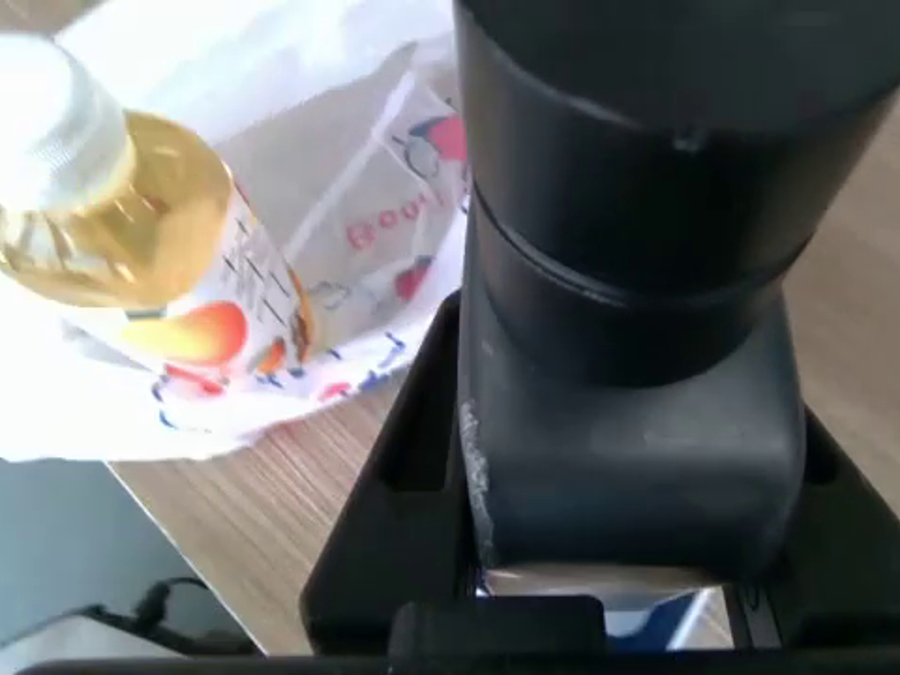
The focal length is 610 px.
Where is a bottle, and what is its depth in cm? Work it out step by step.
Location: (120, 227)
Opposite edges: (57, 303), (173, 124)
Size in pixels = √((173 - 57)² + (303 - 124)²) = 213 px
Physical size ≈ 6.5 cm
Distance = focal length · physical size / size in pixels = 610 · 6.5 / 213 = 18.6 cm
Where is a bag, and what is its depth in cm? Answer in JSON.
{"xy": [308, 83], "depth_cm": 32.5}
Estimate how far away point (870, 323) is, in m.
0.33
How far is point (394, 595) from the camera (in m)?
0.07
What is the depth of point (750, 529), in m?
0.07
